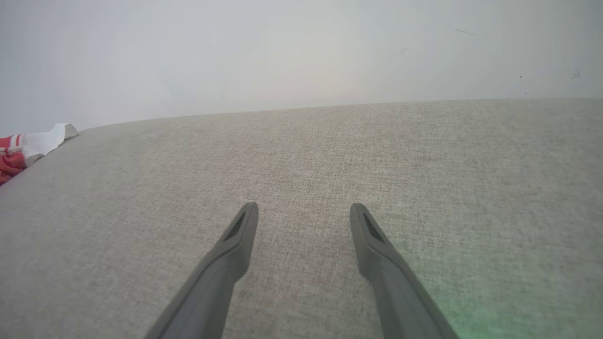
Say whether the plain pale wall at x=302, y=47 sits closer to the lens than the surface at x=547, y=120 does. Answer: No
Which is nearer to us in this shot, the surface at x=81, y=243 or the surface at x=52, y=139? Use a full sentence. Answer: Weighing the surface at x=81, y=243 against the surface at x=52, y=139 for camera distance, the nearer is the surface at x=81, y=243.
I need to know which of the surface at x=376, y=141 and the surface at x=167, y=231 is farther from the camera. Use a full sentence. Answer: Of the surface at x=376, y=141 and the surface at x=167, y=231, the camera is farther from the surface at x=376, y=141.
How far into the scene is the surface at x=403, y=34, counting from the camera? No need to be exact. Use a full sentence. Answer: In this image, the depth of the surface at x=403, y=34 is roughly 32 cm.
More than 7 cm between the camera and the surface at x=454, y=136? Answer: Yes
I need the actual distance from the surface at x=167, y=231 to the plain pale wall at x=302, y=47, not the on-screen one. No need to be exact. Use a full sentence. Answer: The plain pale wall at x=302, y=47 lies at a distance from the surface at x=167, y=231 of about 35 cm.
